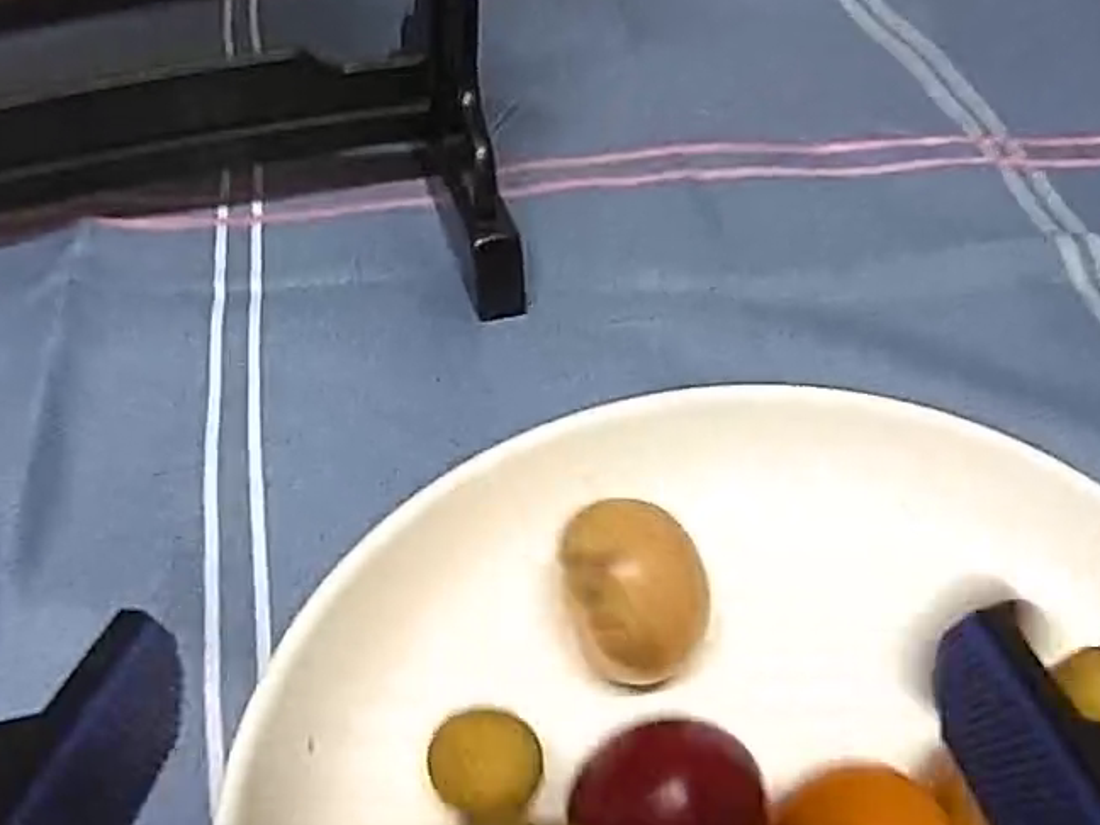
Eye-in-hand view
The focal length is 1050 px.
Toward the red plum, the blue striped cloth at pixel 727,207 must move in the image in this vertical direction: down.
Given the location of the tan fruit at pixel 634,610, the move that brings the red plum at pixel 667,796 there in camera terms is 0.5 centimeters to the left, 2.9 centimeters up and 3.5 centimeters forward.
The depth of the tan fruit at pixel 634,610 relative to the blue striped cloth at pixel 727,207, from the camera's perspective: closer.
